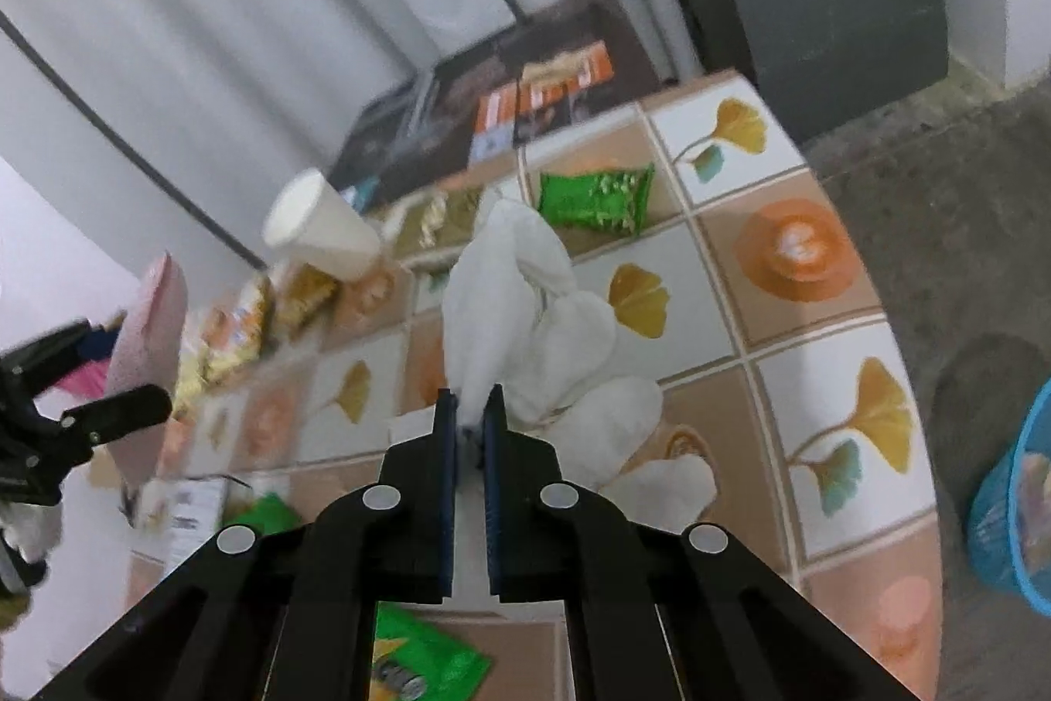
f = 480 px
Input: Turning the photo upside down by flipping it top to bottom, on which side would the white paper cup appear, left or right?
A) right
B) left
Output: B) left
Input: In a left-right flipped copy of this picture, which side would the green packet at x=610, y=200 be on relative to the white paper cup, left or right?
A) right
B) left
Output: B) left
